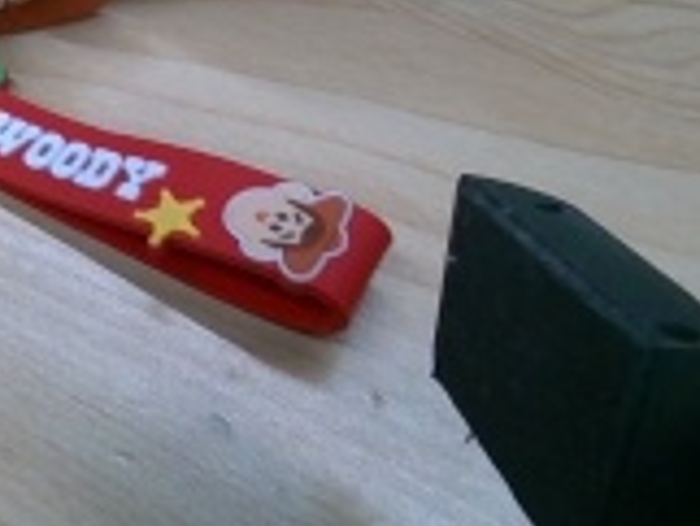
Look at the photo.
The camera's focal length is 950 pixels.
| viewer distance to the point at (80,497) (mm) | 124 |
| camera-to-red Woody keychain strap @ (171,206) distance (mm) | 136 |
| camera range to the point at (232,97) (mm) | 163 |
| spatial distance the point at (80,497) to the red Woody keychain strap @ (171,206) (mm) | 43 |
| est. distance the point at (676,193) to the point at (567,2) (mm) | 44 |
| depth at the point at (276,415) (mm) | 135 |
| depth of the point at (197,145) (mm) | 157 |
